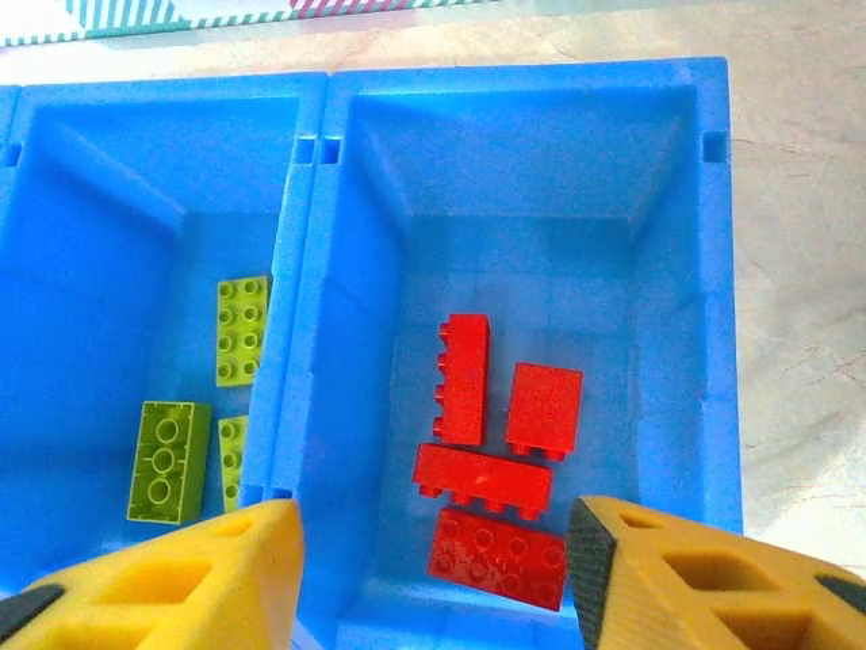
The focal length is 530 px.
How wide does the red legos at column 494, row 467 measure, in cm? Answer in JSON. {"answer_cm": 2.0}
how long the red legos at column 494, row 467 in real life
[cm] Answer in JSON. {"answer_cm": 6.4}
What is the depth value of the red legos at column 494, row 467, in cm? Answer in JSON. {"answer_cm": 24.6}
